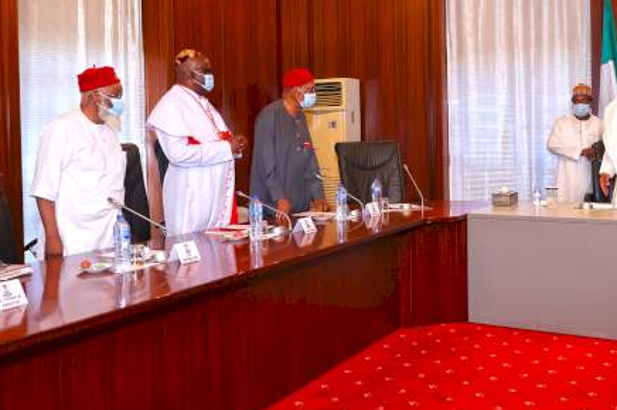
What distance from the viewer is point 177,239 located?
3.11m

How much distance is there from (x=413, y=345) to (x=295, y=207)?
1.08m

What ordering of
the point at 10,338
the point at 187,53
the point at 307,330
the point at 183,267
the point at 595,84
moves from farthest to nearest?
the point at 595,84
the point at 187,53
the point at 307,330
the point at 183,267
the point at 10,338

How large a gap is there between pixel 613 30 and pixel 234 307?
4.26m

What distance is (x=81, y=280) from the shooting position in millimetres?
2290

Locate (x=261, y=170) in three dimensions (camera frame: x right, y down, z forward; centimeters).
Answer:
(-27, -20, 403)

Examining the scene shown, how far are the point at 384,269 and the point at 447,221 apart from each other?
487 mm

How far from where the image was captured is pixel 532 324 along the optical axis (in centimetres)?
381

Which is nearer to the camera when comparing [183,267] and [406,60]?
[183,267]

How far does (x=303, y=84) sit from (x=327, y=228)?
3.38 ft

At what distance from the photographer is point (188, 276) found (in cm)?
235

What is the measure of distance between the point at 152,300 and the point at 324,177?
4.48 meters

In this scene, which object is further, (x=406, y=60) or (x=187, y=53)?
(x=406, y=60)

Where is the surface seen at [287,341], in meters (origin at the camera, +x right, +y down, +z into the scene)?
(-0.08, 0.56, 2.98)

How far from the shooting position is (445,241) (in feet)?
13.0

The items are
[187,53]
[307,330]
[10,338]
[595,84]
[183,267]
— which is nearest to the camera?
[10,338]

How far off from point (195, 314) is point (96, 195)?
0.83 metres

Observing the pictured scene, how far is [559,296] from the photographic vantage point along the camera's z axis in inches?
146

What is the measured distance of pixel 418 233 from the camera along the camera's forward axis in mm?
3957

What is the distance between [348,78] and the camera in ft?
22.0

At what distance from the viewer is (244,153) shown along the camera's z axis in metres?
6.27

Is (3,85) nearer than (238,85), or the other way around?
(3,85)

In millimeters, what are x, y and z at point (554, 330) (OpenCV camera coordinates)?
(1306, 664, 3753)
